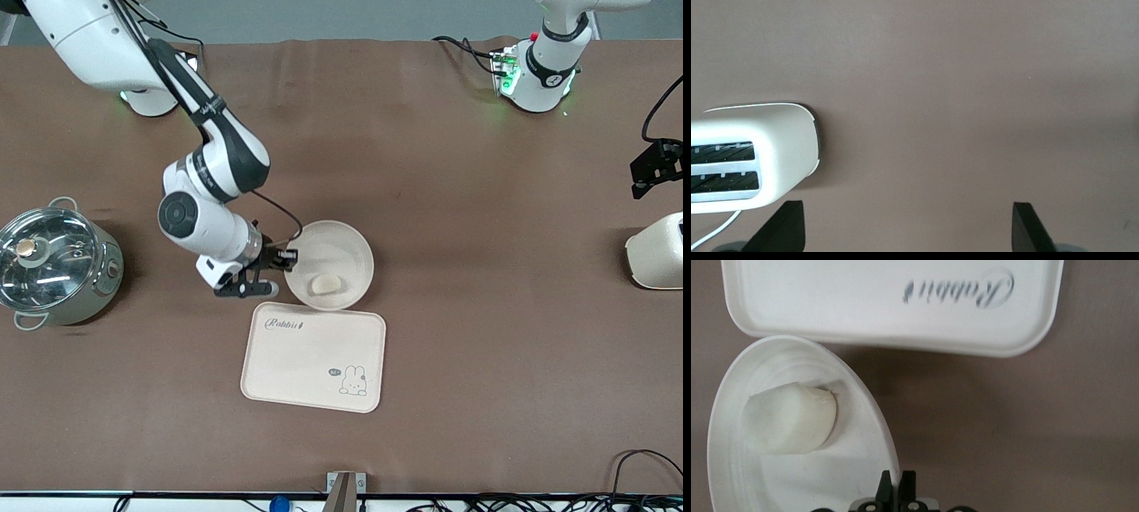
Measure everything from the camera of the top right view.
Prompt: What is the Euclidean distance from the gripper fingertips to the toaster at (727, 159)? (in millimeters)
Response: 420 mm.

